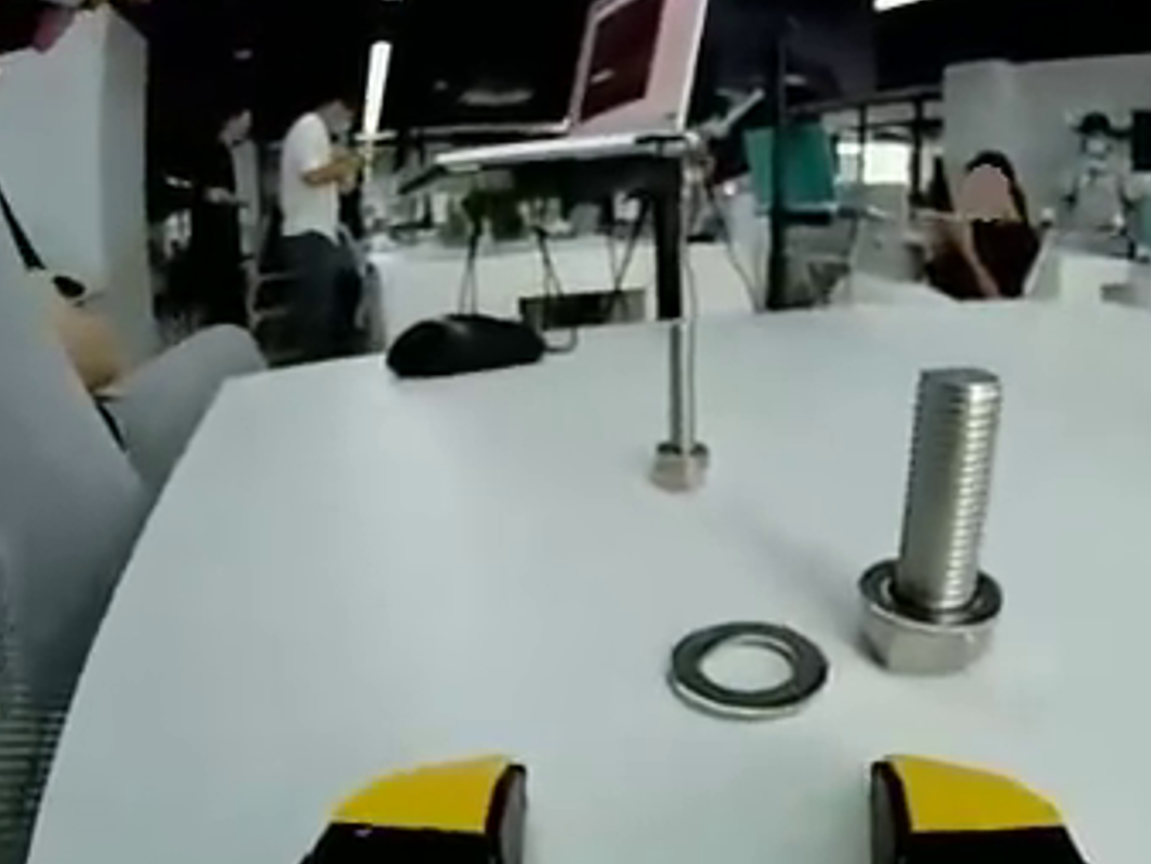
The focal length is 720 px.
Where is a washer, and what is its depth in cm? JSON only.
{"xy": [729, 701], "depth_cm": 13.8}
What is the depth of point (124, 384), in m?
0.608
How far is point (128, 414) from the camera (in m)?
0.566
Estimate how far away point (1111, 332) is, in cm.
65.8
